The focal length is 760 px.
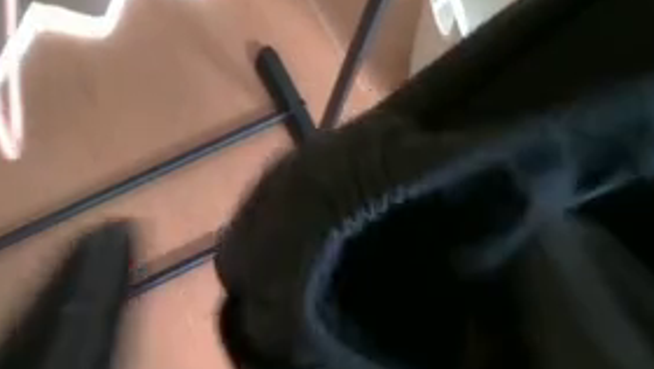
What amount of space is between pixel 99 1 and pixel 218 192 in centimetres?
36.7

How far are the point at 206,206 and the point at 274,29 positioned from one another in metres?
0.34

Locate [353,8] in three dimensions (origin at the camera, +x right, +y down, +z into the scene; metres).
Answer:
(0.043, -0.311, 1.402)

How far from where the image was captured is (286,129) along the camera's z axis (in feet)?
4.29

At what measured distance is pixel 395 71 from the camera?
1.37 metres

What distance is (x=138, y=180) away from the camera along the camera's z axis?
1.24 metres

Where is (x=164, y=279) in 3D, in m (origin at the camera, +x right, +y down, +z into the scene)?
(-0.263, 0.151, 1.201)

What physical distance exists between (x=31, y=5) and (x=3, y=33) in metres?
0.07

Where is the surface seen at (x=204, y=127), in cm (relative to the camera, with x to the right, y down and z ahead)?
(-21.0, -9.6, 129.2)

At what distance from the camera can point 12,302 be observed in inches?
45.58

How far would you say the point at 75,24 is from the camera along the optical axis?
51.47 inches

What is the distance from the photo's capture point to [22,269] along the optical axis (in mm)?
1174

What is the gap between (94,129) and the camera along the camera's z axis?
1262 millimetres

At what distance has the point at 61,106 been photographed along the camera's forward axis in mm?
1266

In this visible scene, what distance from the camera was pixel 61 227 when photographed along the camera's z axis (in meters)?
1.20

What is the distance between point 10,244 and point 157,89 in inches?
13.98
